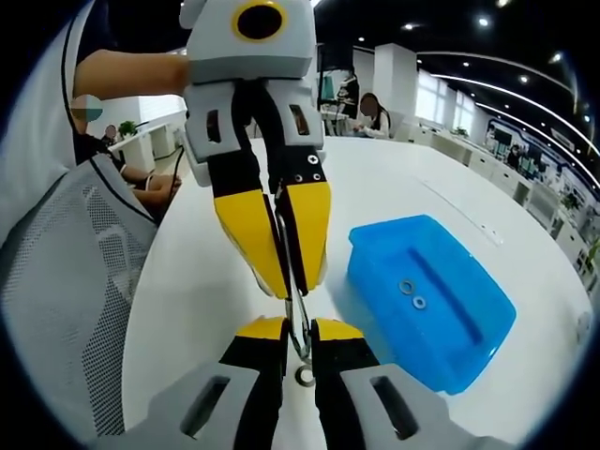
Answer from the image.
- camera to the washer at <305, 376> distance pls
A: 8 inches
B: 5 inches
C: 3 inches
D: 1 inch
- B
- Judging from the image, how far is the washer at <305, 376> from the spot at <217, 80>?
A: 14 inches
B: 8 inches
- B
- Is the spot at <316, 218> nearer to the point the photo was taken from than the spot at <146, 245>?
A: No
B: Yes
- B
